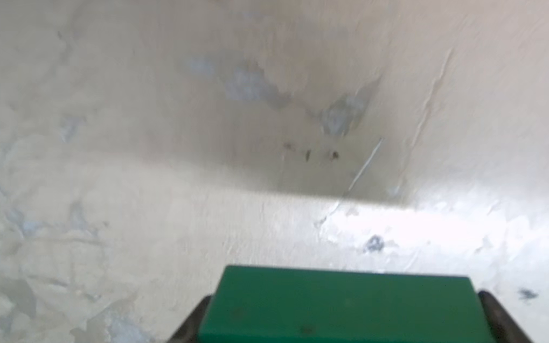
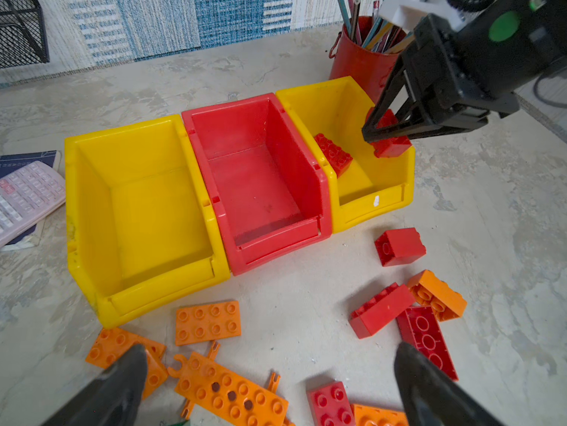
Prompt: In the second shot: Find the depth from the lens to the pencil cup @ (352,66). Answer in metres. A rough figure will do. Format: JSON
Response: {"value_m": 0.36}

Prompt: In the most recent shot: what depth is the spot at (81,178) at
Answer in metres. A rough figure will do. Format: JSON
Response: {"value_m": 0.24}

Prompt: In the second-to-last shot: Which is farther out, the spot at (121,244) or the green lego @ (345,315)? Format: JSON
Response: {"value": "spot at (121,244)"}

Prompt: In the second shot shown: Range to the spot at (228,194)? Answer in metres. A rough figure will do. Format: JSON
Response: {"value_m": 0.33}

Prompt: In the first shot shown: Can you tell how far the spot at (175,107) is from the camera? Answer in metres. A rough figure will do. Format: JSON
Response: {"value_m": 0.15}

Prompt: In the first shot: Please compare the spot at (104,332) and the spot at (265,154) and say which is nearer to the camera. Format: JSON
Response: {"value": "spot at (265,154)"}

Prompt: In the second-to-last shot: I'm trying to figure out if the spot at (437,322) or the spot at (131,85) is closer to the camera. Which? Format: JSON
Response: {"value": "spot at (437,322)"}

